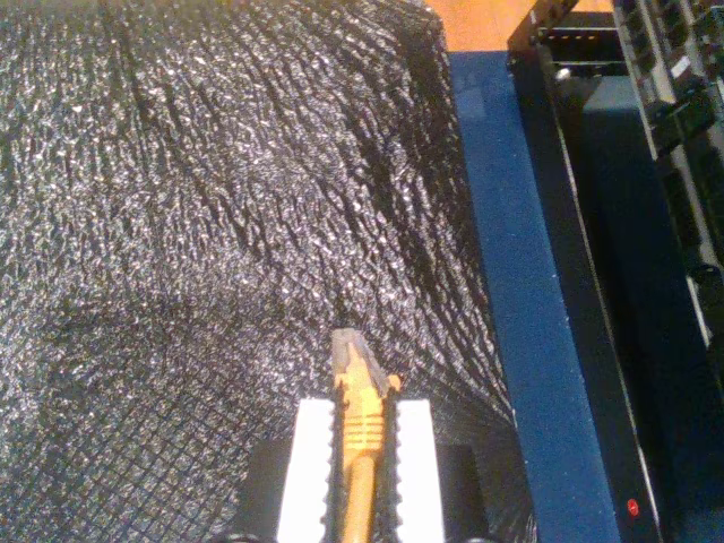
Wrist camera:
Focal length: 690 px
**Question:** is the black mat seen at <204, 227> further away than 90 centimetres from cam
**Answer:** No.

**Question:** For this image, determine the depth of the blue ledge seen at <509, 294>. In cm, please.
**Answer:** Around 49.4 centimetres.

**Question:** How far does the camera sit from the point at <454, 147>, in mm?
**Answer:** Around 466 millimetres.

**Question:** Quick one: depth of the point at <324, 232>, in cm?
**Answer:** Around 42.4 centimetres.

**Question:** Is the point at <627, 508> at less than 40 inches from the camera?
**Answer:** Yes.

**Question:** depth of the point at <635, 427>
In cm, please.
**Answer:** Around 44.7 centimetres.

